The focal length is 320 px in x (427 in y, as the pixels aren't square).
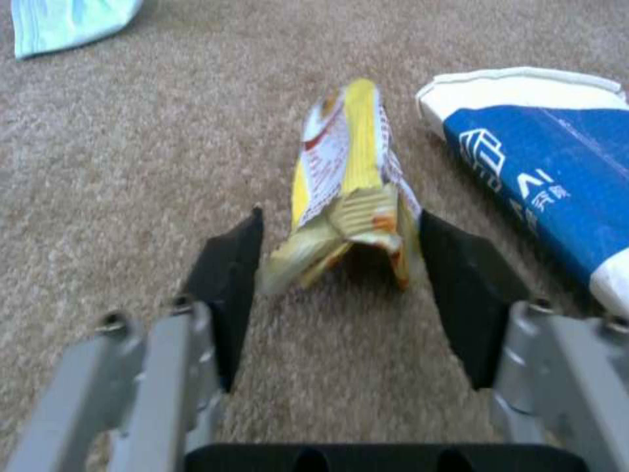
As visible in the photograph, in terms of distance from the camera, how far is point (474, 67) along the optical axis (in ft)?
0.81

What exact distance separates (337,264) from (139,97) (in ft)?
0.55

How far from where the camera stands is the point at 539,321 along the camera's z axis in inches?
2.78

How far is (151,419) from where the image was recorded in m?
0.06

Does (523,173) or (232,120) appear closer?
(523,173)

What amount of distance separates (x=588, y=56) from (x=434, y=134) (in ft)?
0.58

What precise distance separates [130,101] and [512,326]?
0.23 meters

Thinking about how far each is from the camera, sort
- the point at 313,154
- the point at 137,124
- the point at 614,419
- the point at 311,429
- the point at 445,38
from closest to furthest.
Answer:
the point at 614,419 → the point at 311,429 → the point at 313,154 → the point at 137,124 → the point at 445,38

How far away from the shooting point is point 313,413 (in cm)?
10.5

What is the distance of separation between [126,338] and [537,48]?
33.0 cm

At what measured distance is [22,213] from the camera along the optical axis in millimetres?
153

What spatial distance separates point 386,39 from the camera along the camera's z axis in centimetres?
27.2

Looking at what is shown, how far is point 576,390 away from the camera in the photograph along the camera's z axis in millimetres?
58

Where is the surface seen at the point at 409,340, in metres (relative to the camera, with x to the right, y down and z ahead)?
(0.035, 0.029, 0.120)

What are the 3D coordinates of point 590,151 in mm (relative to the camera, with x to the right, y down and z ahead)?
(123, -29, 141)

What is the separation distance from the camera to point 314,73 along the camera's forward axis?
0.24m

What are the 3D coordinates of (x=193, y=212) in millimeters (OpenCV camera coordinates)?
(-60, -9, 155)

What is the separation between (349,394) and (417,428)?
23 millimetres

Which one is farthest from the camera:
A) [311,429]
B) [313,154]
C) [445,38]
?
[445,38]

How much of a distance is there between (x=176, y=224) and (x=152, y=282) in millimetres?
26

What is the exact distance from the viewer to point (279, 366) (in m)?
0.11

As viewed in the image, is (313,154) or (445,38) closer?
(313,154)
